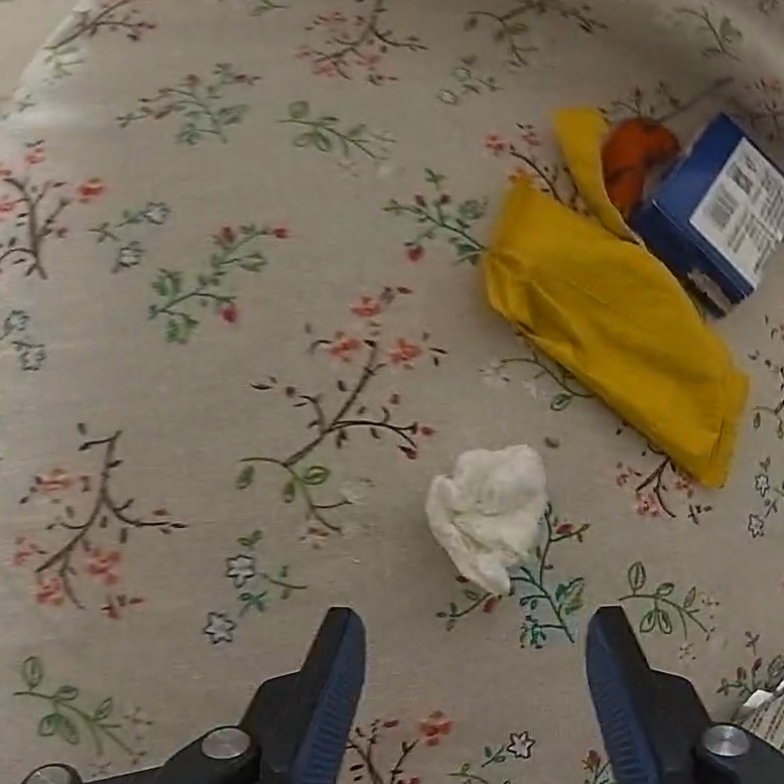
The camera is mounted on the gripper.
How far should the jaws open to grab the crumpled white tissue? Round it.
4 cm.

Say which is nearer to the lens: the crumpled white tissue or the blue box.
The crumpled white tissue.

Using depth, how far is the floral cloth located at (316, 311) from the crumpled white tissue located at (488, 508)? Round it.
9 cm.

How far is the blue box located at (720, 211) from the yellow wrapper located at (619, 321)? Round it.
8 cm.

